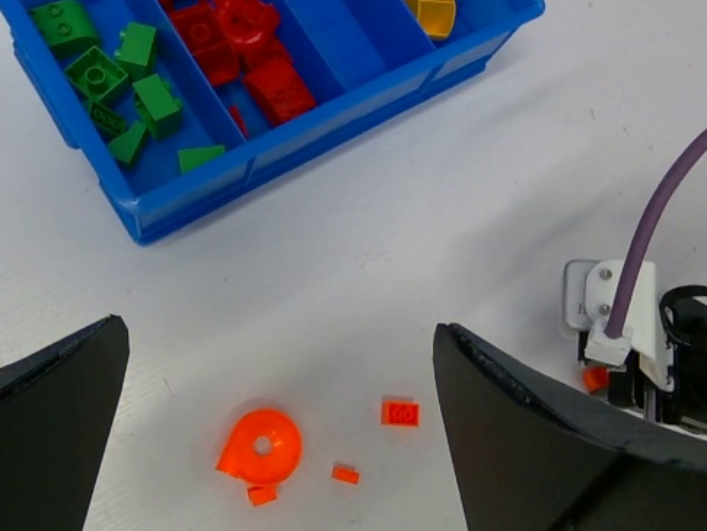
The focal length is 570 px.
With the gripper fingers opening to 100 mm, is the orange disc-shaped lego located at (263,450) narrow enough to fit between them? (yes/no)
yes
To get to the orange disc-shaped lego located at (263,450), what vertical direction in the photo does the blue plastic tray located at (366,59) need to move in?
down
In the displayed image, does the small red lego located at (276,85) lie down or up relative to the orange disc-shaped lego located at (263,450)?
up
